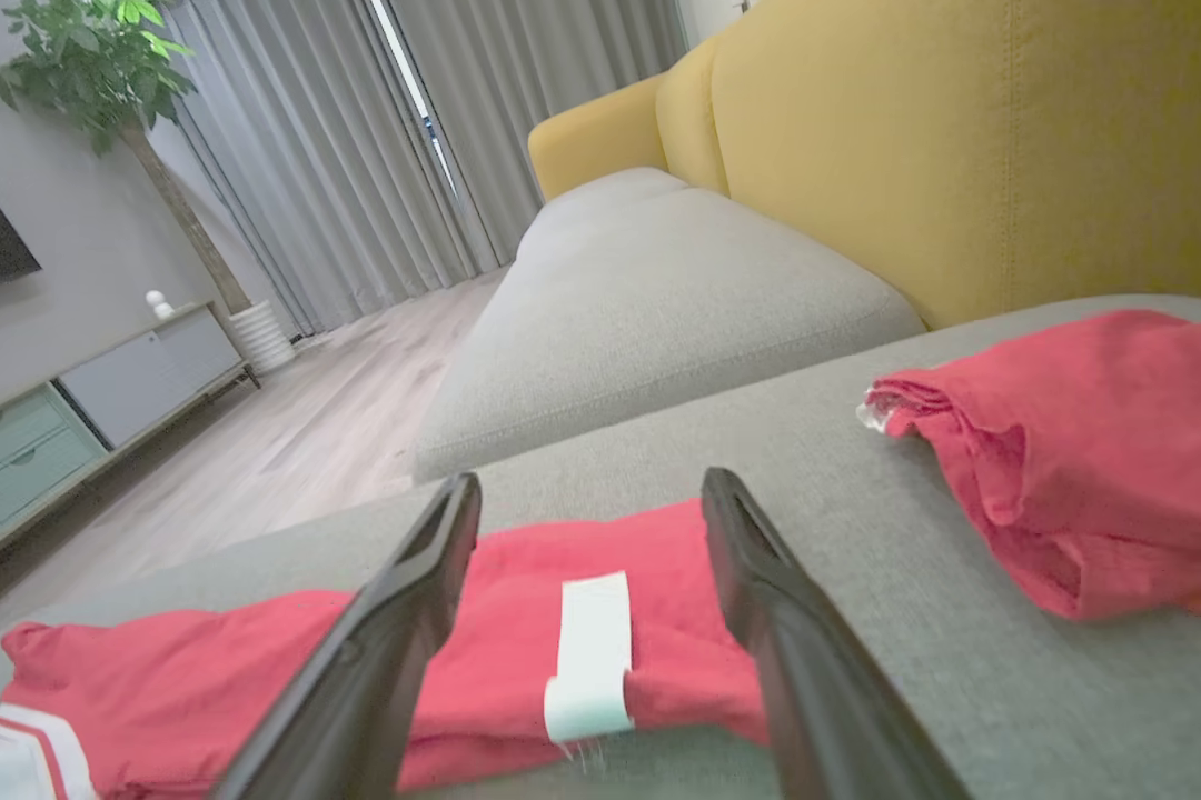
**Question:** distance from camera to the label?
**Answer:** Maybe 7 in.

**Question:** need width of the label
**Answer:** 1 in or so.

